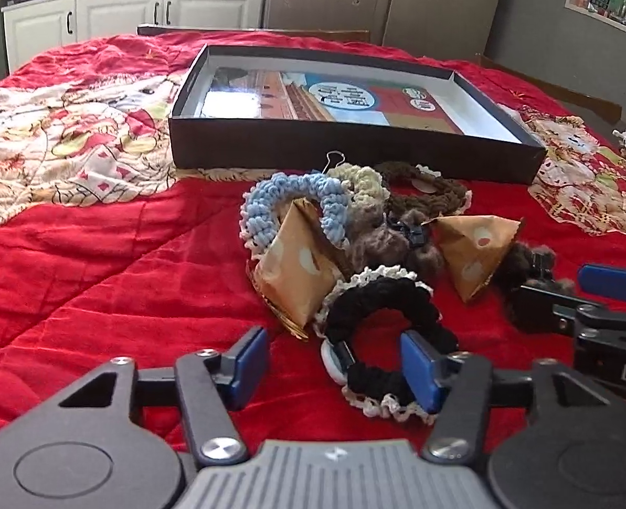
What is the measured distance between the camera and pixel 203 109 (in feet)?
1.106

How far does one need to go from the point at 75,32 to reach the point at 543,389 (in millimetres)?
2068

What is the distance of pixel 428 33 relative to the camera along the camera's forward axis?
1322 millimetres

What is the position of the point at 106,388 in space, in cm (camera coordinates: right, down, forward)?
(-5.4, 3.5, 8.7)

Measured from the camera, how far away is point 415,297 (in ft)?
0.522

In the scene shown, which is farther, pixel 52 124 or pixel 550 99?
pixel 550 99

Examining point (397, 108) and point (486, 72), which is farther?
point (486, 72)

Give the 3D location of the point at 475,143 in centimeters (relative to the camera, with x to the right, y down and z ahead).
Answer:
(13.0, -9.0, 28.7)

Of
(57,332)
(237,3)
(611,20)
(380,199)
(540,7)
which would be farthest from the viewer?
(237,3)

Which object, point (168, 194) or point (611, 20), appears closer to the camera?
point (168, 194)

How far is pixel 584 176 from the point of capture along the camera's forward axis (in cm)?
37.0

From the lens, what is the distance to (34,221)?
0.211m

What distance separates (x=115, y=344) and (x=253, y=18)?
175.0 cm

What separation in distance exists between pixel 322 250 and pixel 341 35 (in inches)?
25.10

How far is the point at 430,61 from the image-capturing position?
60.8cm

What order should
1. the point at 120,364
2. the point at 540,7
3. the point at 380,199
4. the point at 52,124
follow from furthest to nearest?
1. the point at 540,7
2. the point at 52,124
3. the point at 380,199
4. the point at 120,364

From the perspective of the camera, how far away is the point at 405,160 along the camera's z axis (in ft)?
0.955

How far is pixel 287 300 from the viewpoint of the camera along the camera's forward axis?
6.64 inches

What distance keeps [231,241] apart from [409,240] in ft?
0.330

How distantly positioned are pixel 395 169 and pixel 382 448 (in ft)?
0.797

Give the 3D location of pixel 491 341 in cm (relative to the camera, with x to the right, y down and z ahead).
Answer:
(9.0, 4.5, 18.1)

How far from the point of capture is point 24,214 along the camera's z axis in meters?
0.215

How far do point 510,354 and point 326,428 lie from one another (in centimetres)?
10.0
